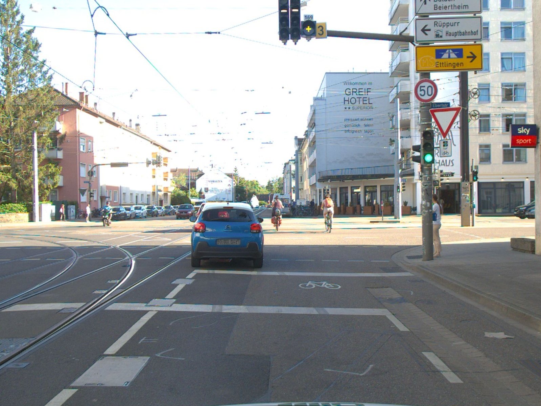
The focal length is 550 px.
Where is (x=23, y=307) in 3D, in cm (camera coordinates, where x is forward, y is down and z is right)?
(820, 147, -364)

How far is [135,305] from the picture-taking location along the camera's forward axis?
829 centimetres

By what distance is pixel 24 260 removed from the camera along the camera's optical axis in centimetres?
1546

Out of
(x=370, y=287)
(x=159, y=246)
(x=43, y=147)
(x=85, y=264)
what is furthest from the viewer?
(x=43, y=147)

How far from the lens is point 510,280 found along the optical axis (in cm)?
950

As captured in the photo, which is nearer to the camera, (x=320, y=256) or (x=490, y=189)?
(x=320, y=256)

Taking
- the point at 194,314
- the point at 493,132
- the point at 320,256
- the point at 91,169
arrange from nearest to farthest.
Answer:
the point at 194,314
the point at 320,256
the point at 493,132
the point at 91,169

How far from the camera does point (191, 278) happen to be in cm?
1116

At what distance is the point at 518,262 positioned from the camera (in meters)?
12.1

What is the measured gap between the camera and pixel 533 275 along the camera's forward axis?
9828 millimetres

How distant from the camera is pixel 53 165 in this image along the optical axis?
5520 cm

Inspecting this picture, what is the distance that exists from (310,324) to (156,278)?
4.90 meters

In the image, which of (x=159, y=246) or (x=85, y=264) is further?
(x=159, y=246)

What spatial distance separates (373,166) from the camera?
2534 inches

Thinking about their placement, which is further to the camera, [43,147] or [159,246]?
[43,147]

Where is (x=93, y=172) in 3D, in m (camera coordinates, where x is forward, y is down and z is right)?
(66.24, -3.50, -21.21)

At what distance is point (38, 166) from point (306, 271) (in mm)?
45341

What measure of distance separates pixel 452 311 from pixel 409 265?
5.58 meters

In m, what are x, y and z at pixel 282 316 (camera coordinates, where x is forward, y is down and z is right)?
(7.54, 1.49, 0.17)

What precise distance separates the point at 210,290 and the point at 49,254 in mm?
9876

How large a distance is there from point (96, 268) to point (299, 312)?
6.94 meters

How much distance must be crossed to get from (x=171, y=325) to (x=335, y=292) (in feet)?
11.9

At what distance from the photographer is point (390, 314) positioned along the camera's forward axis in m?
7.79
